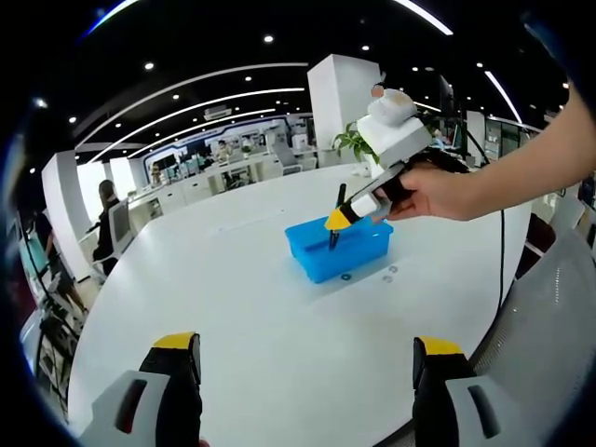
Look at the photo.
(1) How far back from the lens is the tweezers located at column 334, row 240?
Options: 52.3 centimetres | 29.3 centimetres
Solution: 29.3 centimetres
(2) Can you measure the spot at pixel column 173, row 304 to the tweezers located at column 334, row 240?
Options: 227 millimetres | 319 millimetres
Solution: 319 millimetres
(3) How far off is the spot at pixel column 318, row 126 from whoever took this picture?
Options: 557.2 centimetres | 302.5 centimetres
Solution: 302.5 centimetres
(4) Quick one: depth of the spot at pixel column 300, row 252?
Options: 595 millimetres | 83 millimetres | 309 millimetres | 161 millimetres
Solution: 309 millimetres
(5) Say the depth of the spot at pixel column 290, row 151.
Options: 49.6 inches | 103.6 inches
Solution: 103.6 inches
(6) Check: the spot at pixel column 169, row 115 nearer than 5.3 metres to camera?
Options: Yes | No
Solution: Yes
